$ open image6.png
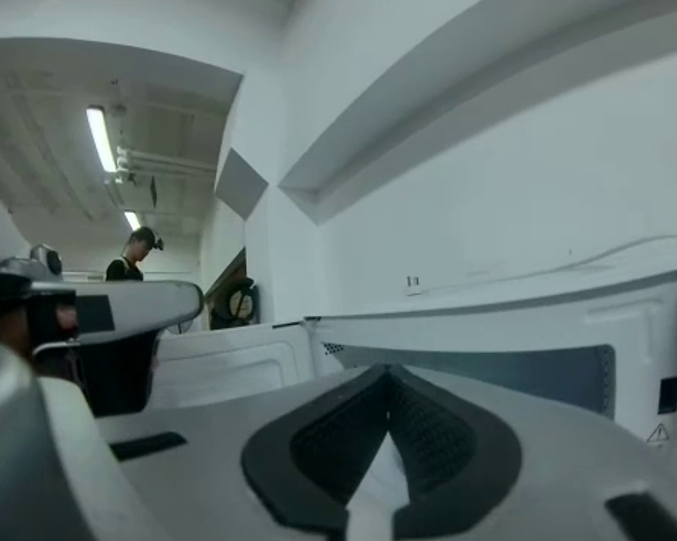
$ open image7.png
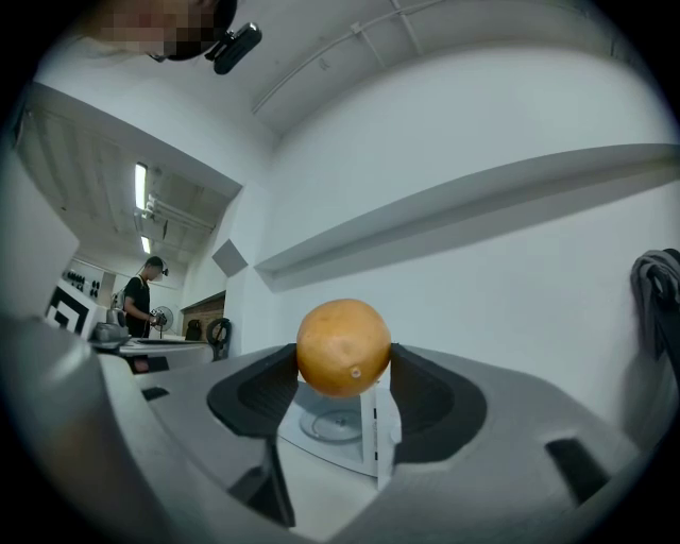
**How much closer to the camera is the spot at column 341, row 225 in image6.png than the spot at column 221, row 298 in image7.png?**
0.800 m

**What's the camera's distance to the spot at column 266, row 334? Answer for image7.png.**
Around 0.881 m

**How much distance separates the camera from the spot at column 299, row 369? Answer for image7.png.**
Around 0.086 m

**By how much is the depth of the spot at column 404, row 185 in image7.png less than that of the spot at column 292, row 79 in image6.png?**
0.335 m

